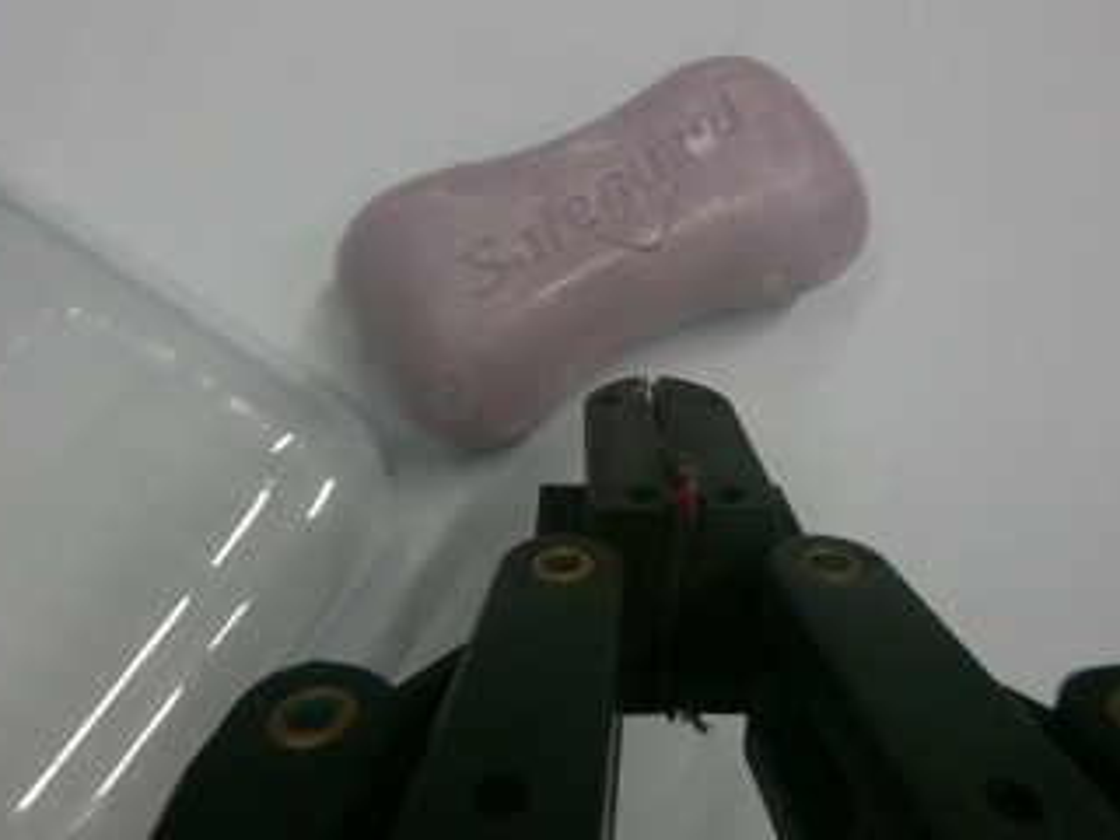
How much does the soap bar measure along its longest side?
Answer: 8.9 centimetres
how far the lid seen at column 64, row 509 from the soap bar seen at column 603, row 246
Answer: 10.7 centimetres
Is the breadth of the soap bar smaller than 1.9 centimetres? Answer yes or no.
Answer: No
Need depth of the lid from the camera.
Answer: 13.6 centimetres
